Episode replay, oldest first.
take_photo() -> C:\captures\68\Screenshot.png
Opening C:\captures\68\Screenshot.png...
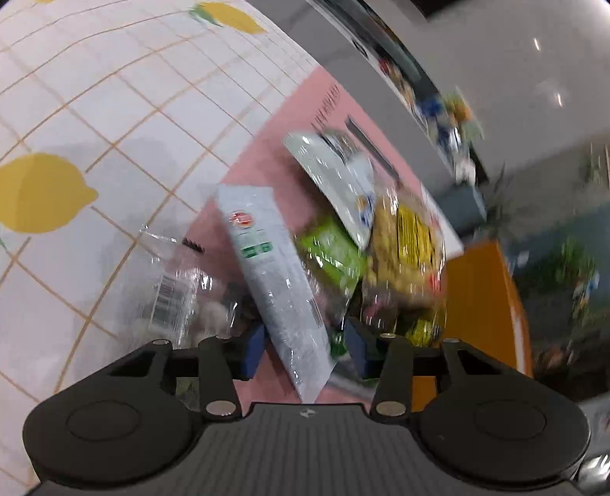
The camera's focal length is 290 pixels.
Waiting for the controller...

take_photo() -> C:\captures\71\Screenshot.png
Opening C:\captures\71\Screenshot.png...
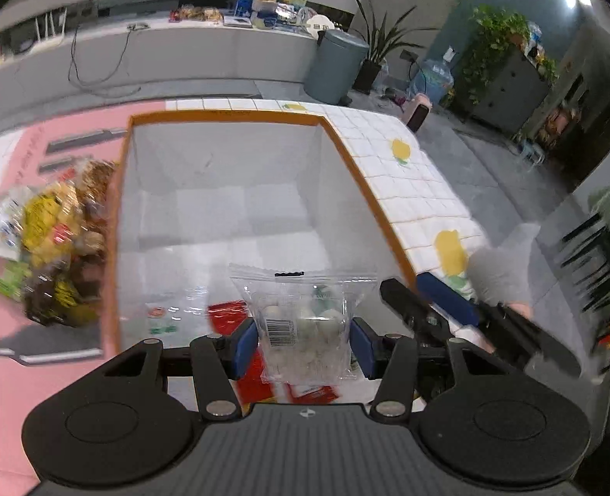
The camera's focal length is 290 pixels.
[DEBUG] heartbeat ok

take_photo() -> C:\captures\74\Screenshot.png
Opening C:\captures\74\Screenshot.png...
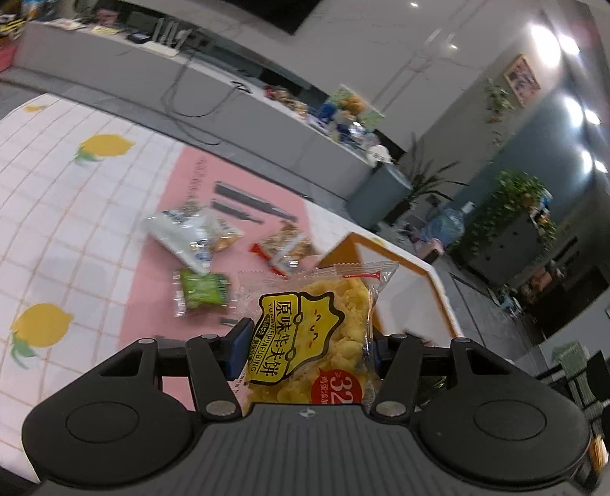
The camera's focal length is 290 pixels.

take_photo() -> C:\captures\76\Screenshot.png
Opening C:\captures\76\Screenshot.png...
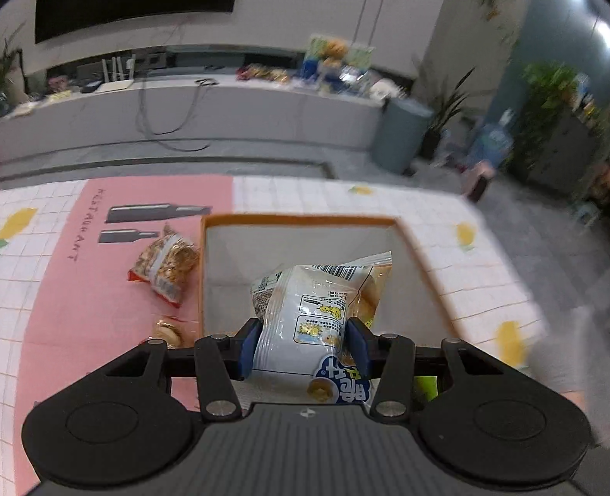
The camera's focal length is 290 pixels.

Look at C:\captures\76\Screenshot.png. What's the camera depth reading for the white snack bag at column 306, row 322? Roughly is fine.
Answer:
126 mm
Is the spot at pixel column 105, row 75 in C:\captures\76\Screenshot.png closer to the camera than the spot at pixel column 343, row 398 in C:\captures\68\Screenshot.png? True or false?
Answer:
false
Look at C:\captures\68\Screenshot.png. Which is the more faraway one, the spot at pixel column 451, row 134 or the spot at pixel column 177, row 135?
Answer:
the spot at pixel column 451, row 134
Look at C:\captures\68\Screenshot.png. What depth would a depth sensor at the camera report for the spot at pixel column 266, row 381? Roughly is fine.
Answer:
159 mm
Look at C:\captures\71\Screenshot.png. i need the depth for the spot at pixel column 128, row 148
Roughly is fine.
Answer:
225 mm
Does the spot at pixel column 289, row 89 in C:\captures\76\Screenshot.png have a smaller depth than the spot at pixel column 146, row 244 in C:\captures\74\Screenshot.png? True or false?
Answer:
false
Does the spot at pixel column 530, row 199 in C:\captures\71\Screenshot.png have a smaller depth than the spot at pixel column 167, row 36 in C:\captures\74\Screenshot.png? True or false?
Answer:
false
